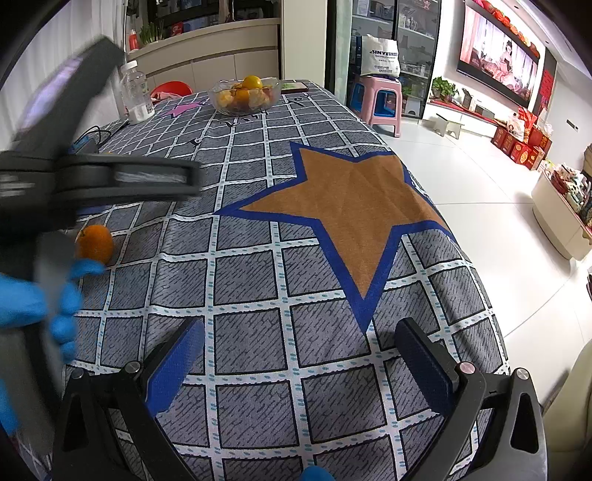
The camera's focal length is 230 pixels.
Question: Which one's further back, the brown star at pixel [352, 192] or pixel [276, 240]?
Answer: The brown star at pixel [352, 192], by depth.

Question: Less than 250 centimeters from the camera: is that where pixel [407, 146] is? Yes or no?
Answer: yes

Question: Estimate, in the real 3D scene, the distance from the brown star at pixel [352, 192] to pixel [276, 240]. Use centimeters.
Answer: They're about 7.3 centimeters apart.

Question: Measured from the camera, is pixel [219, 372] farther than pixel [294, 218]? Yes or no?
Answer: no

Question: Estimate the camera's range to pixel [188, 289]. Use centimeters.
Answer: Around 12.6 centimeters.

